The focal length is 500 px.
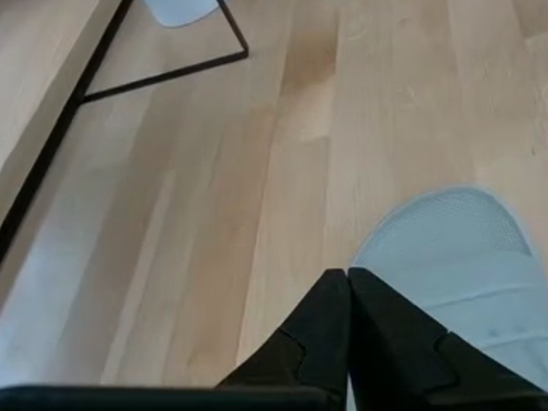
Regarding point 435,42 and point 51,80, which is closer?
point 51,80

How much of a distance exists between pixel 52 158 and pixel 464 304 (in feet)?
1.45

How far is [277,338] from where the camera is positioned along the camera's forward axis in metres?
0.07

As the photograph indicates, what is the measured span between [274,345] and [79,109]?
53.8cm

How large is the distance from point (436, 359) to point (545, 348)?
0.432ft

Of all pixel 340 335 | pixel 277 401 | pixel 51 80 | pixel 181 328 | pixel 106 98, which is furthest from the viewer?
pixel 106 98

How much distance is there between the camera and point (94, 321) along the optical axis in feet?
1.15

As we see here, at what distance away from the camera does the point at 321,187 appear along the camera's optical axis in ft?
1.11

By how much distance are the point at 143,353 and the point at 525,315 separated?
22.9 cm

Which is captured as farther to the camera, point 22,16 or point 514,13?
point 514,13

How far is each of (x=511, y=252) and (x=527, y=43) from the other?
0.19 m

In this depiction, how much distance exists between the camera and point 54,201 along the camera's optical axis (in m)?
0.46

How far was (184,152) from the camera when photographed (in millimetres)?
426

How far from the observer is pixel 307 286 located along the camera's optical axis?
29.6 cm

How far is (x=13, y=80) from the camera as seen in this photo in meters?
0.27

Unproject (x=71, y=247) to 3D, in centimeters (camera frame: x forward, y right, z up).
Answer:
(41.0, -16.3, -3.4)

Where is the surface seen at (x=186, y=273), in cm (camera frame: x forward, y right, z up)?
(34.2, -5.9, -4.7)

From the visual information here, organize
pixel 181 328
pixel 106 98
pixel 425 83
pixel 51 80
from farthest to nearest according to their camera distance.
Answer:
pixel 106 98 → pixel 425 83 → pixel 181 328 → pixel 51 80

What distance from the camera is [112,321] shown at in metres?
0.34

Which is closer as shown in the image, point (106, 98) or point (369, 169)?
point (369, 169)

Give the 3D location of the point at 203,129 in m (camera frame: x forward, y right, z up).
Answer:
(0.436, -0.061, 0.066)

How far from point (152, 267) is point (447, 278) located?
221 millimetres

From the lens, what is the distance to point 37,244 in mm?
432
